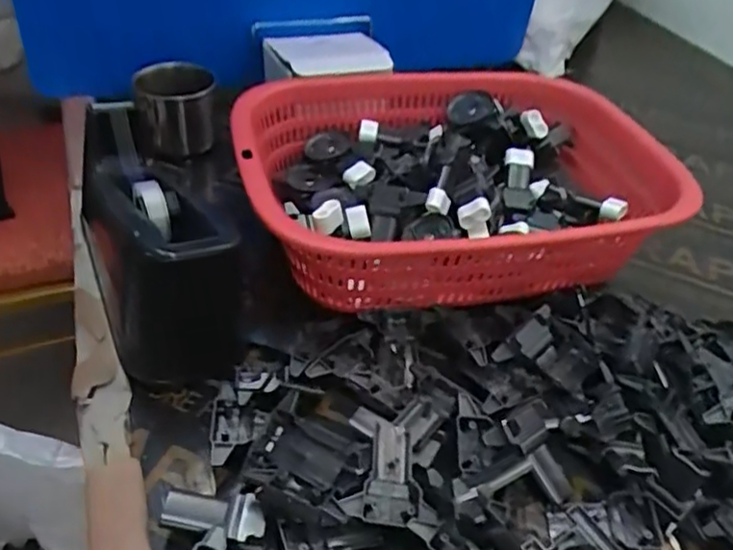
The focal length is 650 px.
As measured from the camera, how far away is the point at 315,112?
1.831ft

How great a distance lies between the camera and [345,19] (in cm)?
73.4

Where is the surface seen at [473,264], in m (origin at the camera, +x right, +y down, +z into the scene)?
(0.073, -0.007, 0.447)

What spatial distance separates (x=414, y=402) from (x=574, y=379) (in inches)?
4.42

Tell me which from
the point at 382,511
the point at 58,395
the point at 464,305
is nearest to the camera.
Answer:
the point at 382,511

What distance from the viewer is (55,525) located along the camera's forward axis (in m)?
0.635

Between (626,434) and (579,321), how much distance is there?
0.093 meters

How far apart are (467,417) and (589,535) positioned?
91mm

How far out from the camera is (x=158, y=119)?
670 mm

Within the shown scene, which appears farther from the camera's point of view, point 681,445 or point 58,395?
point 58,395

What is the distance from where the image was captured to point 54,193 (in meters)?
0.958

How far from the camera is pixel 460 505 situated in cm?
34.2

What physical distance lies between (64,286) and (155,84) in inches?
16.29

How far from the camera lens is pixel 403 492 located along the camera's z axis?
37.0 centimetres

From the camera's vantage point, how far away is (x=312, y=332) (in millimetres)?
464

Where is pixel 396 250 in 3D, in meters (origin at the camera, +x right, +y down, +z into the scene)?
(0.019, -0.015, 0.413)

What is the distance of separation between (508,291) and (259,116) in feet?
0.806

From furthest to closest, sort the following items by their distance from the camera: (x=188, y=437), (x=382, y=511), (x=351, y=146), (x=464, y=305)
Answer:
1. (x=351, y=146)
2. (x=464, y=305)
3. (x=188, y=437)
4. (x=382, y=511)

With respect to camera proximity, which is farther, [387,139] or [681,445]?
[387,139]

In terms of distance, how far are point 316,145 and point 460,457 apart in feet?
0.991

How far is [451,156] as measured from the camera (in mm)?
517

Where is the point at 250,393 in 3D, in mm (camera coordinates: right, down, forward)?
(-71, 73, 402)

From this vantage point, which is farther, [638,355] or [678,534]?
[638,355]
